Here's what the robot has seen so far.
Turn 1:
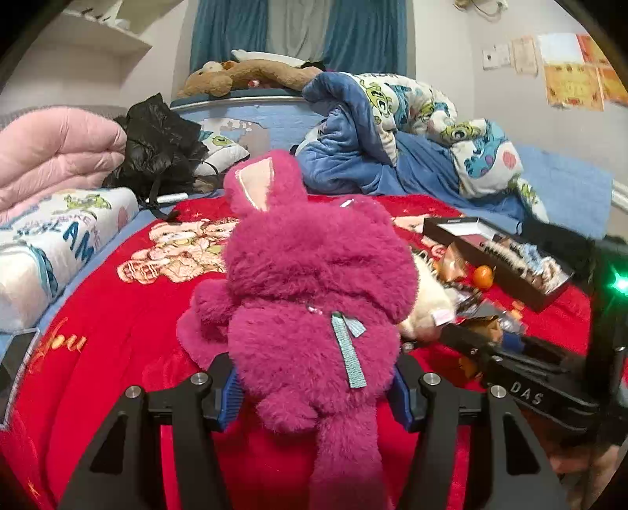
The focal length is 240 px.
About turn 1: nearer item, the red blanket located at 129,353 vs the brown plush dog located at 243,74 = red blanket
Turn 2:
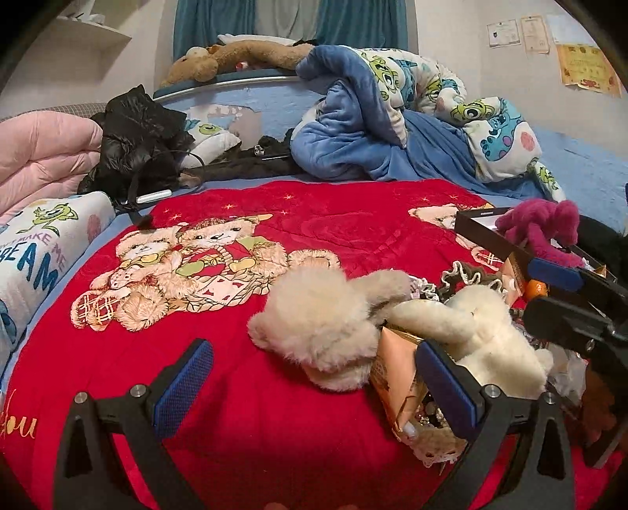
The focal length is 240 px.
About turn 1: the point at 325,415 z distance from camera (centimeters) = 8
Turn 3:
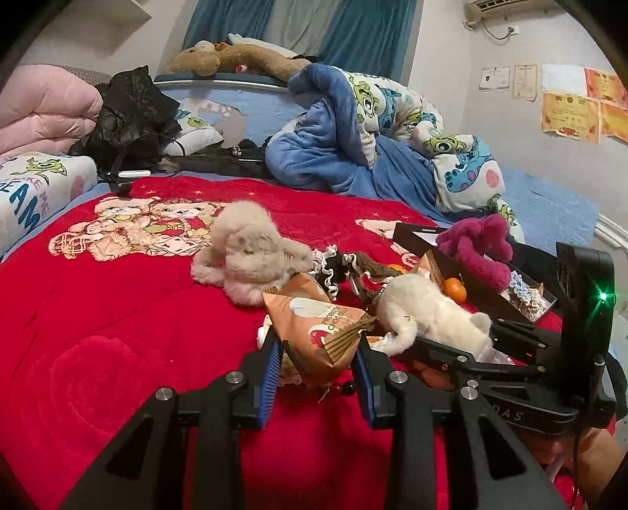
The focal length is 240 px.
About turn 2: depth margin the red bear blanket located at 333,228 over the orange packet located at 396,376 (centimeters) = 27
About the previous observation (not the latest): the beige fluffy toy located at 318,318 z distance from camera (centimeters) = 12
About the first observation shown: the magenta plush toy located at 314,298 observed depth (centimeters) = 9
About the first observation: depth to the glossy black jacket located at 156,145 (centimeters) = 71
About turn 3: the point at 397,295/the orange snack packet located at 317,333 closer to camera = orange snack packet located at 317,333
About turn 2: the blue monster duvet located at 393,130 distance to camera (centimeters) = 70
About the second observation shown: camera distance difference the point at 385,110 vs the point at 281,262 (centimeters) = 35
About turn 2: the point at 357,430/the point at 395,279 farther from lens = point at 395,279
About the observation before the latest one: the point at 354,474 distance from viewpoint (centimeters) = 9
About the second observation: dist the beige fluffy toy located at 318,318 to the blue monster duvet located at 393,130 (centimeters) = 81
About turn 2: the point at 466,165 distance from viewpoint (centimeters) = 73
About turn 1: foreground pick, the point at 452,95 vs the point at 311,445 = point at 311,445
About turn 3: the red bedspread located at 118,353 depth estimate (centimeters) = 11
